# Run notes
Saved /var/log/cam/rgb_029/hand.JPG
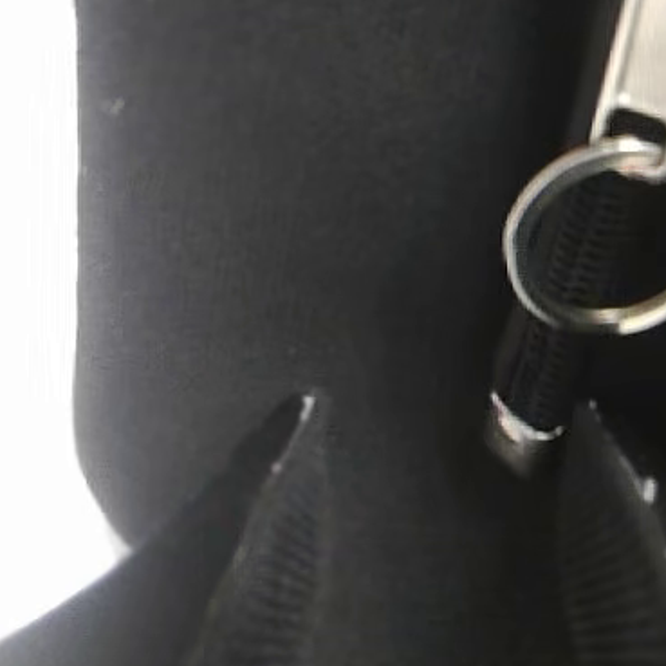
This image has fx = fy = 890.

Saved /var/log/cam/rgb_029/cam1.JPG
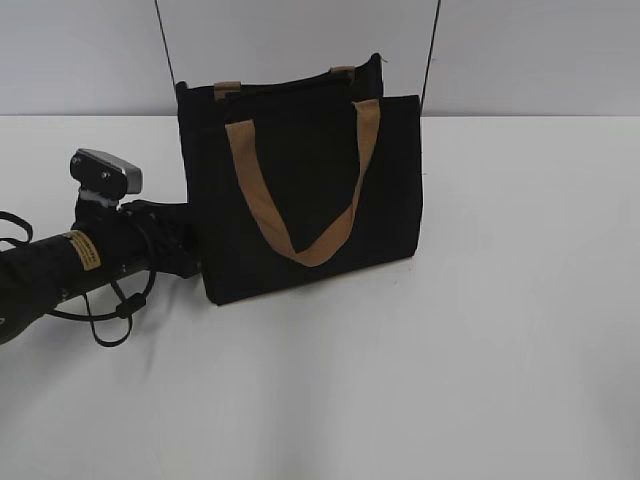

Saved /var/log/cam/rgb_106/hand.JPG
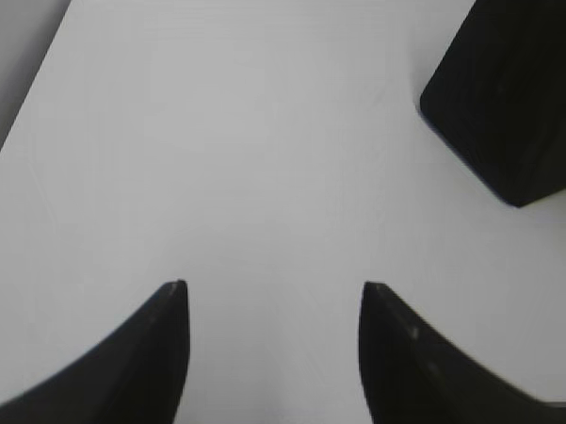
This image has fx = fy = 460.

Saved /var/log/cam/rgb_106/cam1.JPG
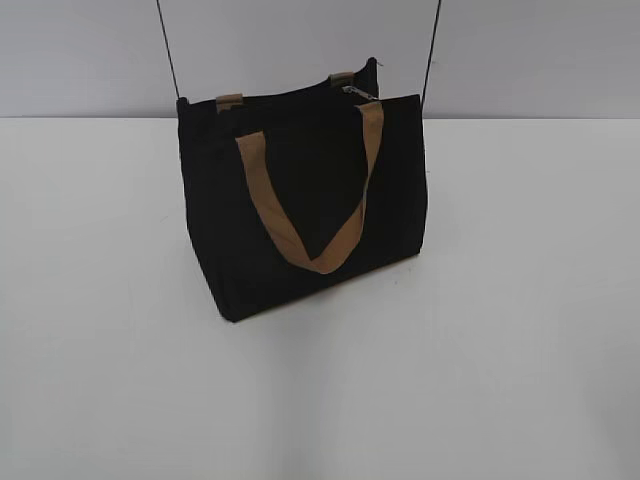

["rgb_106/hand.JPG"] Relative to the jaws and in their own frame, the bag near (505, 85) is 20.1 cm right, 1.8 cm up and 30.8 cm forward.
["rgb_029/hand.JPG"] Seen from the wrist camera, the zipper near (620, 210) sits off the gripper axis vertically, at 4.1 cm up.
